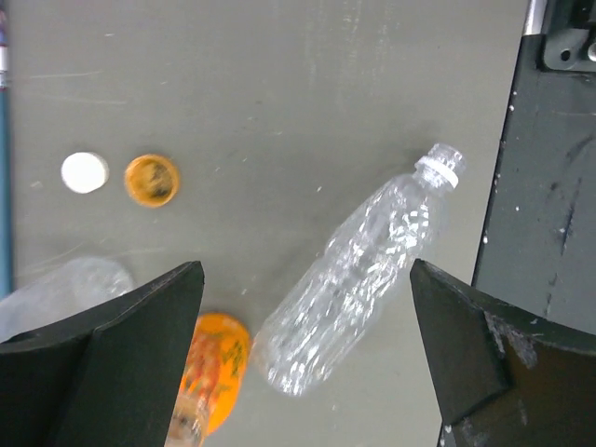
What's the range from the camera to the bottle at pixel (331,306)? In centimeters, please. 31.5 centimeters.
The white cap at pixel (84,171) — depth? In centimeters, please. 29.3 centimeters.
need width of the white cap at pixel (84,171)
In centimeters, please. 3.9 centimeters.
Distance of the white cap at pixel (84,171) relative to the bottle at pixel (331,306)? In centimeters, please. 23.4 centimeters.
